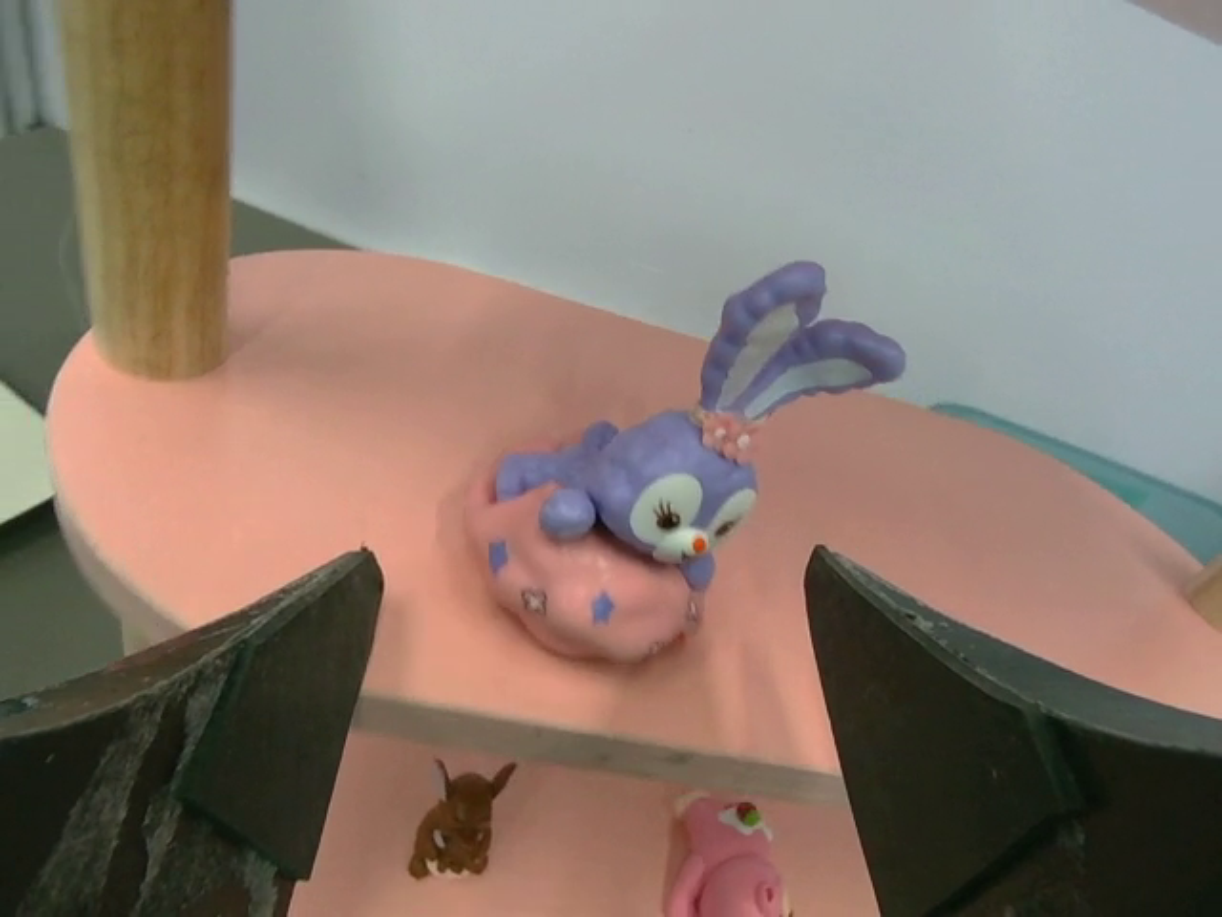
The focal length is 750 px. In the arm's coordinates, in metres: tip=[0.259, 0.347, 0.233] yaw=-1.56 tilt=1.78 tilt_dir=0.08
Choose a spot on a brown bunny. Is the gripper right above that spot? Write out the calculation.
Brown bunny: at (455, 830)
Where the gripper would land: (592, 566)
Offset right in the image ~ -0.003 m
Offset up in the image ~ 0.021 m (measured in the arm's xy plane; from this camera angle, the point appears below the landing spot)
Image right, in the arm's axes = (cos(yaw), sin(yaw)) = (cos(-1.56), sin(-1.56)) = (0.011, -1.000)
Image up, in the arm's axes = (-sin(yaw), cos(yaw)) = (1.000, 0.011)
Move = offset right * image right + offset up * image up = -0.003 * (0.011, -1.000) + 0.021 * (1.000, 0.011) = (0.021, 0.003) m
Target = tip + move = (0.259, 0.347) + (0.021, 0.003) = (0.280, 0.350) m
Length of the move = sqrt(0.021**2 + 0.003**2) = 0.021 m
Lined up (within 0.02 m)? 0.021 >= 0.02, so no
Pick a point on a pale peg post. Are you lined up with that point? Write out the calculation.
Pale peg post: at (146, 62)
Where the gripper would land: (592, 566)
Offset right in the image ~ -0.103 m
Offset up in the image ~ 0.047 m
Image right, in the arm's axes = (cos(yaw), sin(yaw)) = (cos(-1.56), sin(-1.56)) = (0.011, -1.000)
Image up, in the arm's axes = (-sin(yaw), cos(yaw)) = (1.000, 0.011)
Move = offset right * image right + offset up * image up = -0.103 * (0.011, -1.000) + 0.047 * (1.000, 0.011) = (0.046, 0.104) m
Target = tip + move = (0.259, 0.347) + (0.046, 0.104) = (0.305, 0.451) m
Length of the move = sqrt(0.046**2 + 0.104**2) = 0.114 m
Lined up (within 0.02 m)? 0.114 >= 0.02, so no
